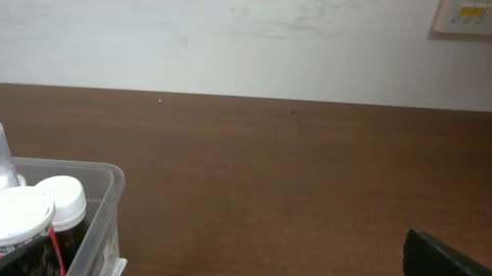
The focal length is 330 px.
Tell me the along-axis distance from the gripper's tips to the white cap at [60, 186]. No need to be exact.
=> Approximately 9 cm.
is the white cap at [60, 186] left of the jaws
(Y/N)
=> Y.
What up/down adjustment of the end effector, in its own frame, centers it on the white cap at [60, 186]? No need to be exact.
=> 4 cm down.
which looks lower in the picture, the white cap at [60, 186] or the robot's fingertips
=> The robot's fingertips.
